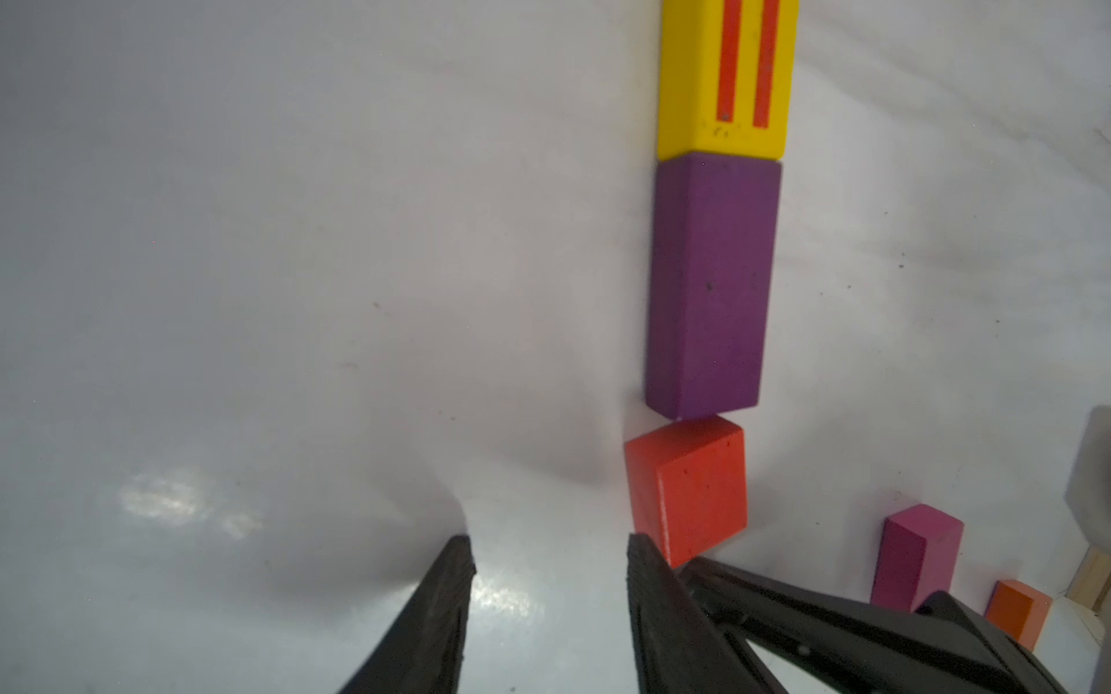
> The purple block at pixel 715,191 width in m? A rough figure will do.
approximately 0.03 m
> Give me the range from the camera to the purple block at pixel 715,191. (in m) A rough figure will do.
approximately 0.09 m
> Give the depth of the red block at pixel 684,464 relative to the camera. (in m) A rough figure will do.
approximately 0.10 m
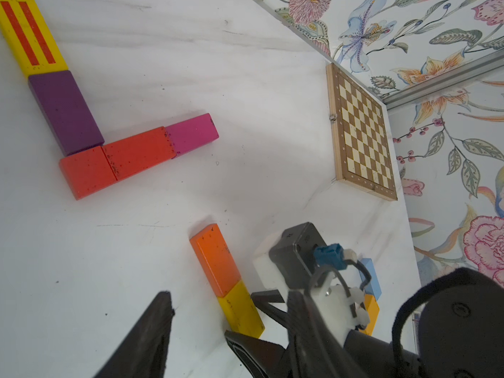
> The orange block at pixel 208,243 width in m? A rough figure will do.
approximately 0.03 m
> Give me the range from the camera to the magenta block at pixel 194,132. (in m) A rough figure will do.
approximately 0.25 m
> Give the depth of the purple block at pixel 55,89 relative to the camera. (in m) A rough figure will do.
approximately 0.18 m
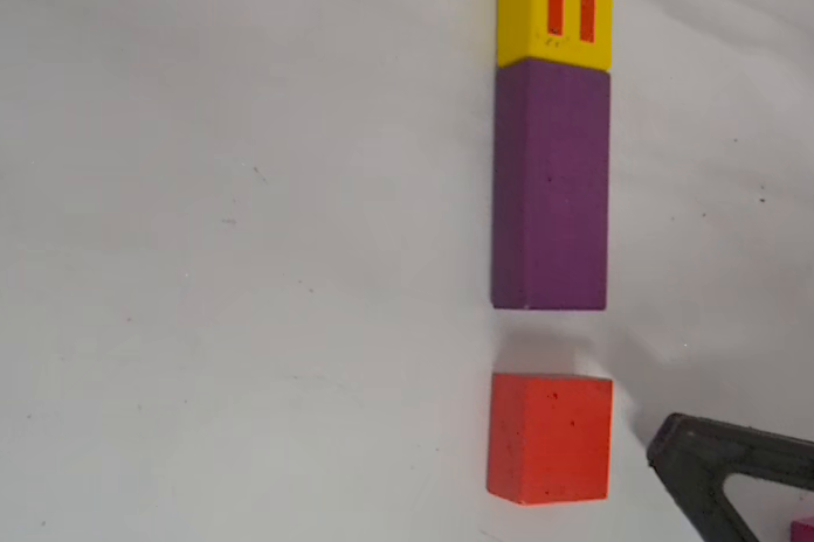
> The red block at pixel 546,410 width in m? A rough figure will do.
approximately 0.03 m
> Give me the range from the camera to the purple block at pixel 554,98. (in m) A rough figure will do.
approximately 0.20 m
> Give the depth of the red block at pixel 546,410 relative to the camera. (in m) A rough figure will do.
approximately 0.20 m
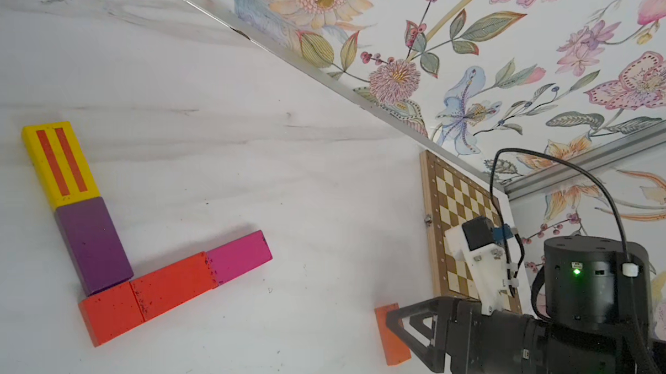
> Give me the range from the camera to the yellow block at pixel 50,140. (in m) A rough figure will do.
approximately 0.26 m
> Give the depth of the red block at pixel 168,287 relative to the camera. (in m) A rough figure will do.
approximately 0.28 m
